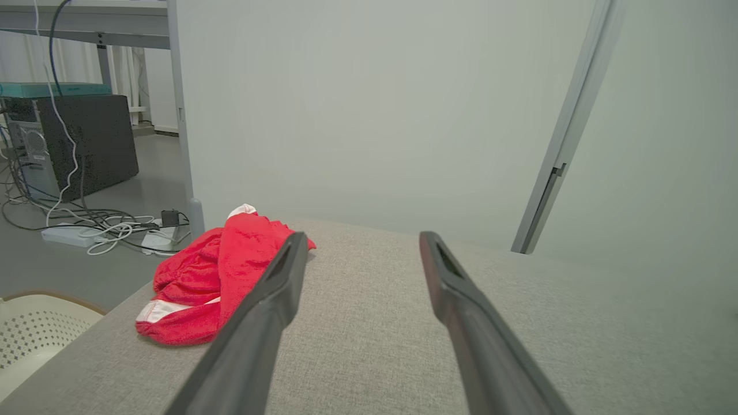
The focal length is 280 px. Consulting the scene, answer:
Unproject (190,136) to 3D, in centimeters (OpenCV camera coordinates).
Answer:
(-50.8, -24.0, 79.3)

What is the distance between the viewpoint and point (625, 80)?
61.1cm

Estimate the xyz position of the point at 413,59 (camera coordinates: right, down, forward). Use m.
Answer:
(0.102, -0.375, 0.649)

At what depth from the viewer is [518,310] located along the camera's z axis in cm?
33.0

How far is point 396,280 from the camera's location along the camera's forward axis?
14.21 inches

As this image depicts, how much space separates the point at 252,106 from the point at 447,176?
0.54 m

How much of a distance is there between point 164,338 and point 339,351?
0.15 meters

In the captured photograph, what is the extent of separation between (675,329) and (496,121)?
0.52 metres

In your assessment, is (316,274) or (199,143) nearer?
(316,274)

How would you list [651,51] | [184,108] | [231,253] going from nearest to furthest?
1. [231,253]
2. [651,51]
3. [184,108]

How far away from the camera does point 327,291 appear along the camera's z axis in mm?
331

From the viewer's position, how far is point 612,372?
260 millimetres

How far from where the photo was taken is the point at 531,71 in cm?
62.7

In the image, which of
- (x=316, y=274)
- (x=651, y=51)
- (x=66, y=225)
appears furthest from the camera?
(x=66, y=225)

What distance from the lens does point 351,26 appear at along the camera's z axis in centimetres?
64.0

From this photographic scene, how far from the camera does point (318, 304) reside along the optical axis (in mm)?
309

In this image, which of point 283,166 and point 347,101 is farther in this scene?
point 283,166

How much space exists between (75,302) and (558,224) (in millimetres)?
1158

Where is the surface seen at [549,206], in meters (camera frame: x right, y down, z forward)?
(0.478, -0.037, 0.746)

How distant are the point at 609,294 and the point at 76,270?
1.42 m

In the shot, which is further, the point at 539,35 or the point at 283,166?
the point at 283,166

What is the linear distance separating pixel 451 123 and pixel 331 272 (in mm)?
511

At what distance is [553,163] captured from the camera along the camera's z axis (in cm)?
69.9
